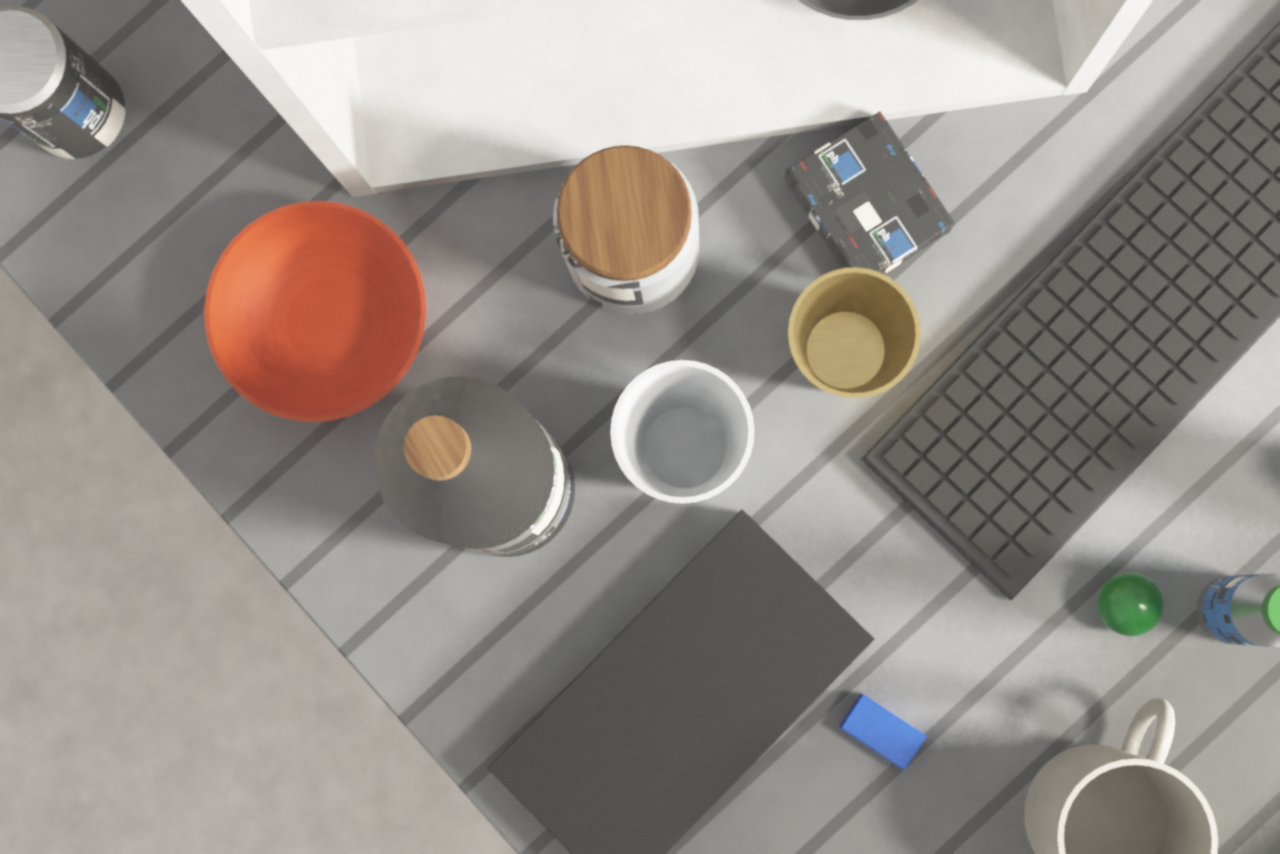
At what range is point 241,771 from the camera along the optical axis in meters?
2.058

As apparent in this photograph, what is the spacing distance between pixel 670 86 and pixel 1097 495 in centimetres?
37.9

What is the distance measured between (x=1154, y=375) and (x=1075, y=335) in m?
0.055

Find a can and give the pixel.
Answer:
(55, 87)

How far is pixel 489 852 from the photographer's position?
6.688 ft

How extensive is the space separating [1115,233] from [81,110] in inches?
25.94

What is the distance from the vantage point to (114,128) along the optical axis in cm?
120.7

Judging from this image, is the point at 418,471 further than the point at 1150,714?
No

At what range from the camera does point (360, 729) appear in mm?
2057

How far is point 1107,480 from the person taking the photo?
1159mm

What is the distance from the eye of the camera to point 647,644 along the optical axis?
3.737ft

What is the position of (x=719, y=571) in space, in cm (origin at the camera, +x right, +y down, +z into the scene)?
(4.9, 9.0, 114.2)

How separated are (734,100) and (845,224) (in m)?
0.111

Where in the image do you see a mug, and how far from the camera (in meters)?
(1119, 798), 1.149 meters

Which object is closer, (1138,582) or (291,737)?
(1138,582)

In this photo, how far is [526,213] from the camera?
1205mm

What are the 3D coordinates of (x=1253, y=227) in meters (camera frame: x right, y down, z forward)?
(0.391, -0.127, 1.168)

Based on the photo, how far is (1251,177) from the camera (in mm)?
1172

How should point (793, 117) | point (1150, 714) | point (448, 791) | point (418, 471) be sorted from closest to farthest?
point (418, 471) → point (1150, 714) → point (793, 117) → point (448, 791)
